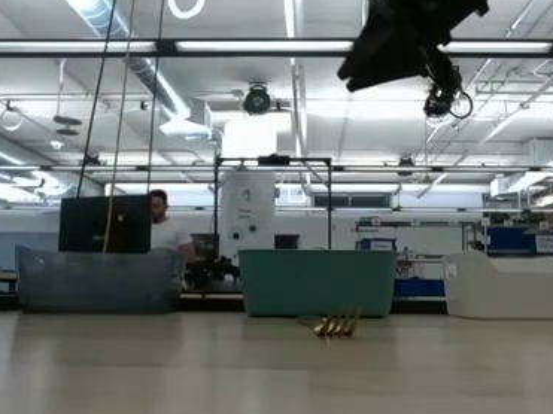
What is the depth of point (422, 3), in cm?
43.9
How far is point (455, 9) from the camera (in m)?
0.44
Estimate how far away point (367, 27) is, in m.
0.46
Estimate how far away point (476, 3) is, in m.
0.45
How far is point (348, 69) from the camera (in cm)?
47.3
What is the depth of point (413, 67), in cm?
47.8
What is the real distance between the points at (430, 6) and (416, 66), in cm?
5.7
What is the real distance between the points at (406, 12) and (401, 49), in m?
0.06
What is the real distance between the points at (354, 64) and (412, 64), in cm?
5.8
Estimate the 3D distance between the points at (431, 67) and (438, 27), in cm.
7.5
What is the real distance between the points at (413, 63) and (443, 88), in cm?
5.8
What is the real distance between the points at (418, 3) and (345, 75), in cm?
9.0
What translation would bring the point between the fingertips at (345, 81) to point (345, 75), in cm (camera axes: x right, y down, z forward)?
-0.1, -0.1, -1.6
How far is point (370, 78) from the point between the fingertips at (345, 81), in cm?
2.6
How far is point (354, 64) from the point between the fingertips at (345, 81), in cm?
2.6
